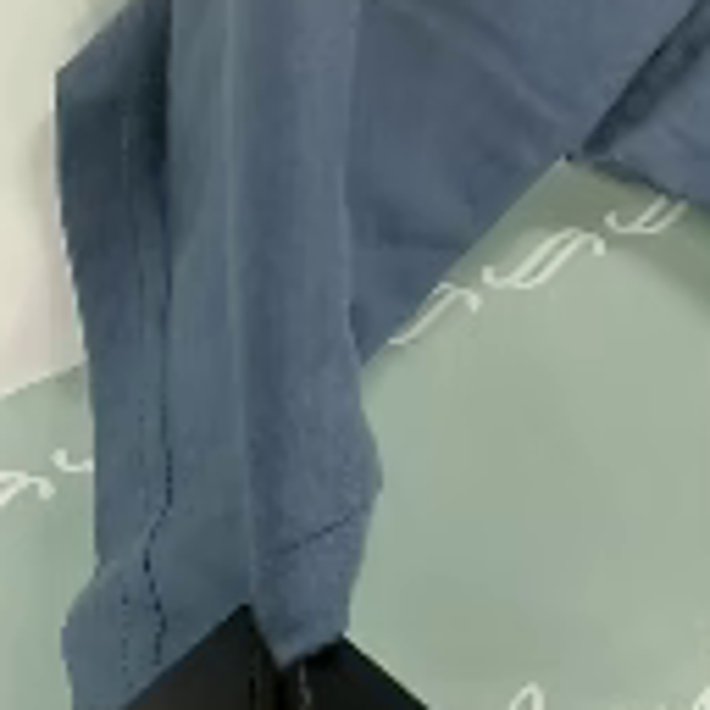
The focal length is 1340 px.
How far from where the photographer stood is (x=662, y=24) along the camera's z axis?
305 millimetres

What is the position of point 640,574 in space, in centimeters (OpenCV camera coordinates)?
(6.9, 5.3, 32.2)

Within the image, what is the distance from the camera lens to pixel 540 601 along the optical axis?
312mm

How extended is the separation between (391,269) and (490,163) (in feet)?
0.103

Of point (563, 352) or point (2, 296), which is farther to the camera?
point (563, 352)

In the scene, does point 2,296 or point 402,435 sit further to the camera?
point 402,435

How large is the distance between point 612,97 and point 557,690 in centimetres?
13.7

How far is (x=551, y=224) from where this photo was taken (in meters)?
0.313

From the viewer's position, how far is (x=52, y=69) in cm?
27.0

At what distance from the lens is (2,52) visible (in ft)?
0.873

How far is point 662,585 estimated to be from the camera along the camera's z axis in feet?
1.065

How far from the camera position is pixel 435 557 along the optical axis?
302 mm

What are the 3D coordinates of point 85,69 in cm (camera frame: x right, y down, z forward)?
(-5.3, -5.6, 26.3)

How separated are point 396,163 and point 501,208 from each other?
28 mm

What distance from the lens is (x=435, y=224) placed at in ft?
0.956

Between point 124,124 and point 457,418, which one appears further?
point 457,418

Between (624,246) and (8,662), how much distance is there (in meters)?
0.170

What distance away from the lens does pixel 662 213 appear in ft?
1.064

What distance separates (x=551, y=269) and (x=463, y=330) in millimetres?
27

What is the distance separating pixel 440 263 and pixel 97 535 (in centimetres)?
9.5

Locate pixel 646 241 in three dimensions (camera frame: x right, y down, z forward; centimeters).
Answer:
(6.9, -2.7, 32.3)
